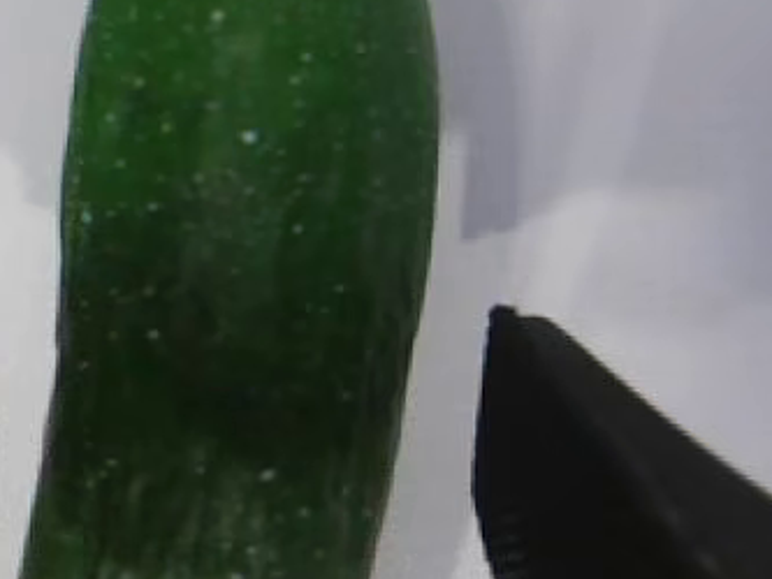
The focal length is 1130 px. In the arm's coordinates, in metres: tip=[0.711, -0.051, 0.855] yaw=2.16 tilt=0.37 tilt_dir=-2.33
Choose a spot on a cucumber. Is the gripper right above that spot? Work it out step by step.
Cucumber: at (244, 318)
Spot straight below the gripper: (226, 398)
Offset right in the image: about 0.002 m
Offset up in the image: about 0.008 m
Image right, in the arm's axes = (cos(yaw), sin(yaw)) = (cos(2.16), sin(2.16)) = (-0.556, 0.831)
Image up, in the arm's axes = (-sin(yaw), cos(yaw)) = (-0.831, -0.556)
Move = offset right * image right + offset up * image up = 0.002 * (-0.556, 0.831) + 0.008 * (-0.831, -0.556) = (-0.008, -0.003) m
Target = tip + move = (0.711, -0.051) + (-0.008, -0.003) = (0.703, -0.054) m
Length of the move = sqrt((-0.008)^2 + (-0.003)^2) = 0.009 m
Lined up (within 0.02 m)? 0.009 < 0.02, so yes
